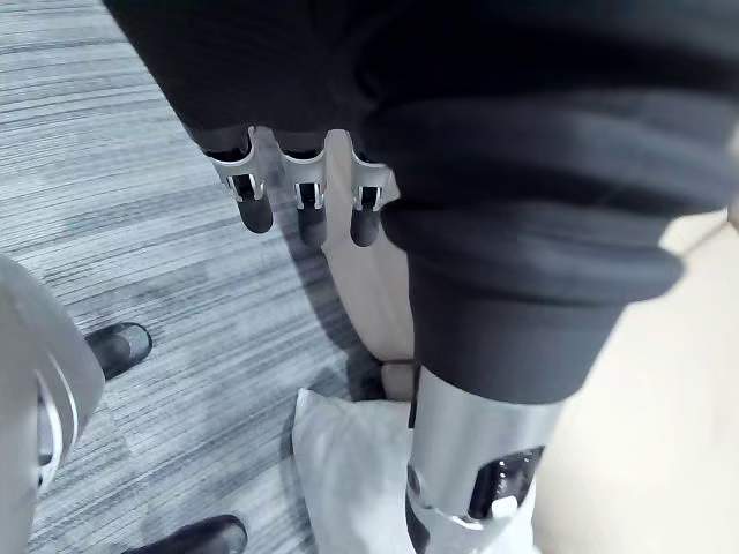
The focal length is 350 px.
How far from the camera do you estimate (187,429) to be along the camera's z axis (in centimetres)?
51.5

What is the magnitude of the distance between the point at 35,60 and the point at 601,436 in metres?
0.904

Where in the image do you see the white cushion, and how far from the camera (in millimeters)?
[348,463], 516 millimeters

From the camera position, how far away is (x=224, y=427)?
1.746 feet

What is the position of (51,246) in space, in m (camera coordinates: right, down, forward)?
(-0.461, -0.058, 0.490)

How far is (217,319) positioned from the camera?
21.87 inches

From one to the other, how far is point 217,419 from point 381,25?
0.590 meters

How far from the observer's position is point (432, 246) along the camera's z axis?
6.3cm

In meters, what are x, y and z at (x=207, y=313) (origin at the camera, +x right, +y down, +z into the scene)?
(-0.272, 0.041, 0.552)

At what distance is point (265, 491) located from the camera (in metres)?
0.537

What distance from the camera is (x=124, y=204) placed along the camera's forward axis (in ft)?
1.753

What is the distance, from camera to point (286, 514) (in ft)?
1.779

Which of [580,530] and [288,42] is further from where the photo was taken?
[580,530]

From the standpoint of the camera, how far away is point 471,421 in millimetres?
75

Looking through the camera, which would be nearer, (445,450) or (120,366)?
(445,450)

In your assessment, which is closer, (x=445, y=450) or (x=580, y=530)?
(x=445, y=450)

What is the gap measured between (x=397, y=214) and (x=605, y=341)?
0.148 ft

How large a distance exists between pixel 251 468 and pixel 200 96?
581 mm
